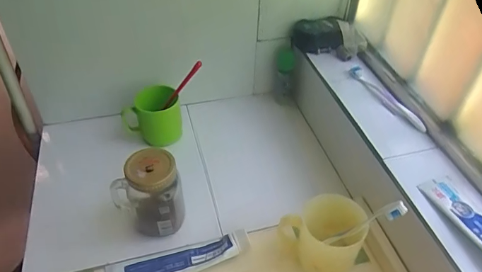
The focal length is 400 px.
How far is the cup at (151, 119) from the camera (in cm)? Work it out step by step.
Opposite edges: (155, 85), (155, 146)
Actual span ≈ 12.1 cm
Span in pixels = 146 - 85 = 61 px
Distance = focal length * actual span / span in pixels = 400 * 12.1 / 61 = 79.3 cm
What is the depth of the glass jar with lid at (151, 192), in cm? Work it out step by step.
Opposite edges: (149, 147), (149, 236)
Actual span ≈ 13.5 cm
Span in pixels = 236 - 147 = 89 px
Distance = focal length * actual span / span in pixels = 400 * 13.5 / 89 = 60.7 cm
